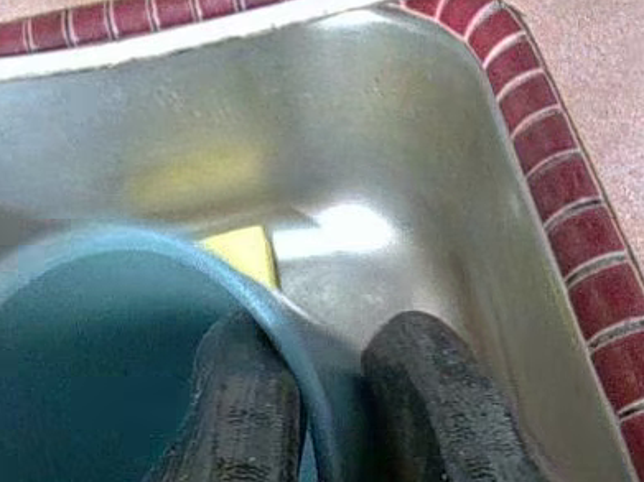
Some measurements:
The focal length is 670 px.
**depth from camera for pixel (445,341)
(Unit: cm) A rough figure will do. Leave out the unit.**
8

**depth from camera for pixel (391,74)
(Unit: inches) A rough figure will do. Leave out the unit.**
11

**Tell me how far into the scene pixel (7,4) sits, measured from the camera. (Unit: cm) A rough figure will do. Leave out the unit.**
31

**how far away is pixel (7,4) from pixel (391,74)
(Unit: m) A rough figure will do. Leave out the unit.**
0.18

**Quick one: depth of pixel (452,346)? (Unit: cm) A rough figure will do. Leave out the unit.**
8

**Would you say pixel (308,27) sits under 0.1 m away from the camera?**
No.

